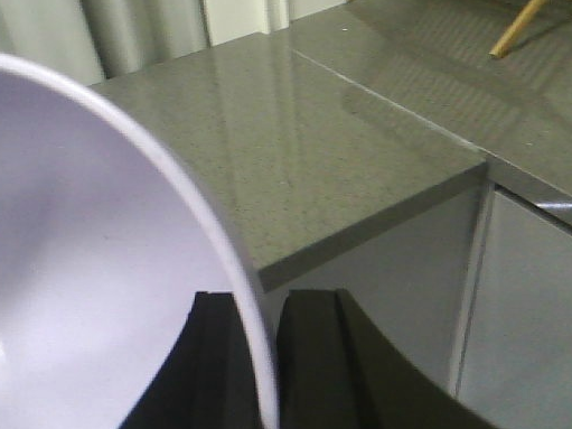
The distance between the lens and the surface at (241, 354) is 3.6 inches.
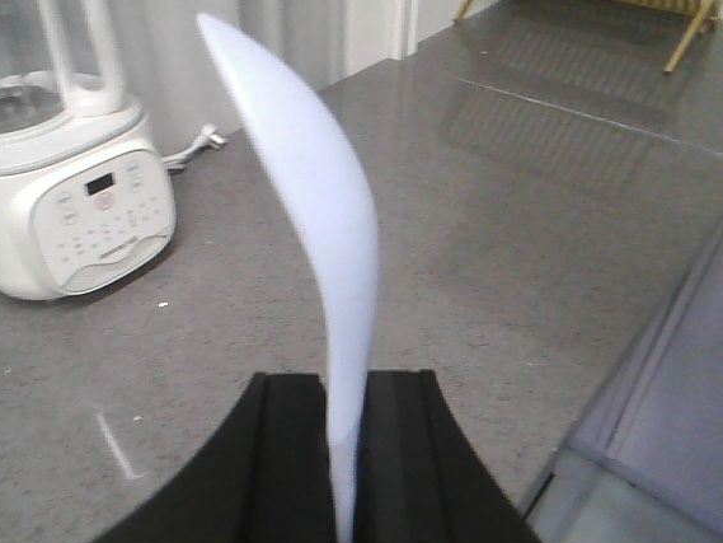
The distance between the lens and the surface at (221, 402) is 22.2 inches.
